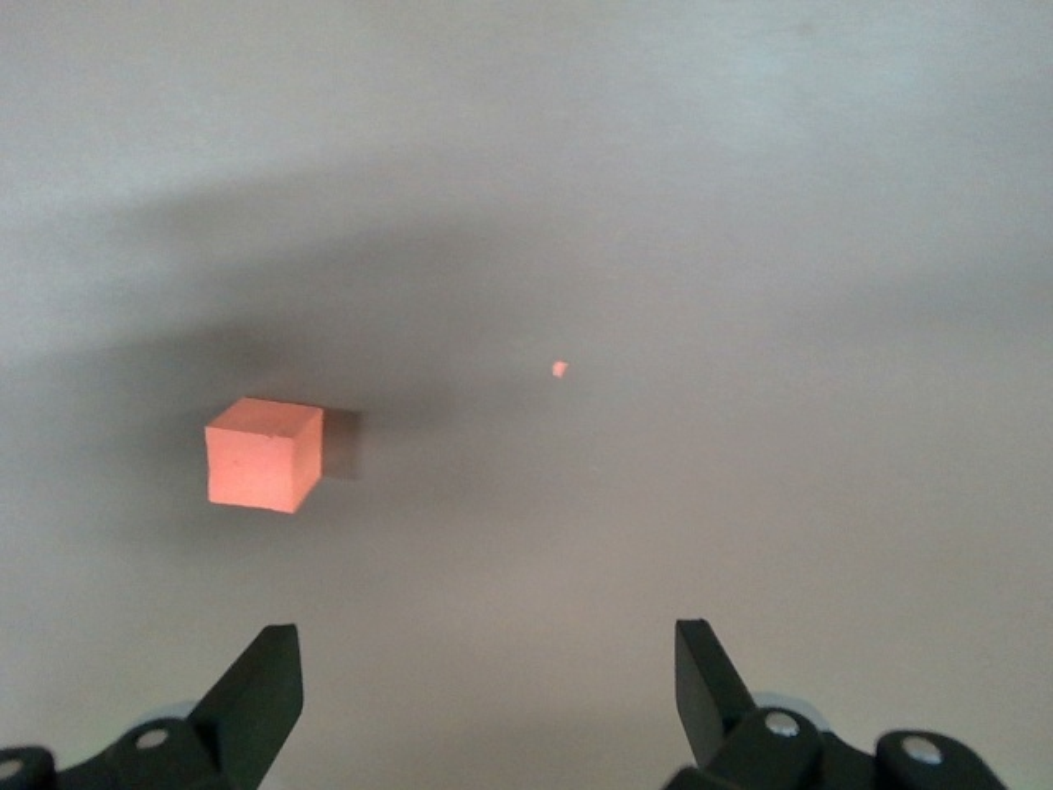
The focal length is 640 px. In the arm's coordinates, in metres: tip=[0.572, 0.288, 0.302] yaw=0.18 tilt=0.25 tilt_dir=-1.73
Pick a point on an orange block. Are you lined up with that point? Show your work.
Orange block: pixel (265, 443)
Where the gripper would land: (546, 332)
Error right in the picture ≈ -0.187 m
Error up in the picture ≈ -0.061 m
Picture right, in the arm's axes = (cos(yaw), sin(yaw)) = (cos(0.18), sin(0.18)) = (0.984, 0.179)
Picture up, in the arm's axes = (-sin(yaw), cos(yaw)) = (-0.179, 0.984)
Move = error right · picture right + error up · picture up = -0.187 · (0.984, 0.179) + (-0.061) · (-0.179, 0.984) = (-0.173, -0.093) m
Goal = tip + move = (0.572, 0.288) + (-0.173, -0.093) = (0.399, 0.195) m
Length of the move = √((-0.173)² + (-0.093)²) = 0.196 m
Lined up (within 0.02 m)? 0.196 ≥ 0.02, so no
